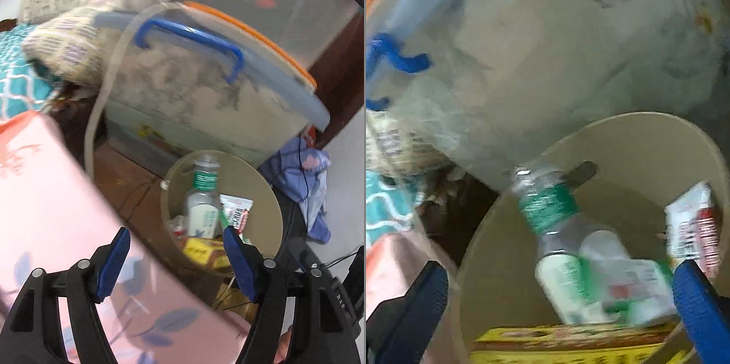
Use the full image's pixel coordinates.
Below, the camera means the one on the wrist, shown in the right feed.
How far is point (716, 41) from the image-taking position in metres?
0.293

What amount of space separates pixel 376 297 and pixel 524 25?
37.4 centimetres

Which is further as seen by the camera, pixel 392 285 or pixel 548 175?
pixel 392 285

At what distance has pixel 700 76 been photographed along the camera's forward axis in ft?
0.902

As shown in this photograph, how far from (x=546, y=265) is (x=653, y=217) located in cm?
10.8

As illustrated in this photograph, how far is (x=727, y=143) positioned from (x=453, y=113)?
0.978ft

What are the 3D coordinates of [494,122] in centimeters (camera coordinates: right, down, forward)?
(-5.5, -6.0, 34.4)

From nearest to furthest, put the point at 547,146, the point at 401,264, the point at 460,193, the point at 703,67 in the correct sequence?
the point at 703,67
the point at 547,146
the point at 401,264
the point at 460,193

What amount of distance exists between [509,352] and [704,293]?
0.126 metres

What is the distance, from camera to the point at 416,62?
0.253 meters

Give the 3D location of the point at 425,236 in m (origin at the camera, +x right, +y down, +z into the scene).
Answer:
(-0.201, 0.089, 0.538)

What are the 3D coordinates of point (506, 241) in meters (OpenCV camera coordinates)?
(-0.036, 0.051, 0.299)

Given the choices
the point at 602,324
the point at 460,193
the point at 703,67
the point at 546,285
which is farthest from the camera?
the point at 460,193

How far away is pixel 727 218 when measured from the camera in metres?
0.147

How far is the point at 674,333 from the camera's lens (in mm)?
129

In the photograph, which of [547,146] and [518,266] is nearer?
[518,266]

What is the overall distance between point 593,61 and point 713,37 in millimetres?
146

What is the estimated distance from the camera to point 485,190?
2.040 feet

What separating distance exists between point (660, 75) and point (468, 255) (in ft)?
0.691

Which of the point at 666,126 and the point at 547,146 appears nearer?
the point at 666,126

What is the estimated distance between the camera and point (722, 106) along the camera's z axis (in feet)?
1.026

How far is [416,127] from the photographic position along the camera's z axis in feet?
1.431

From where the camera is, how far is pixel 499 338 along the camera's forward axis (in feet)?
0.632
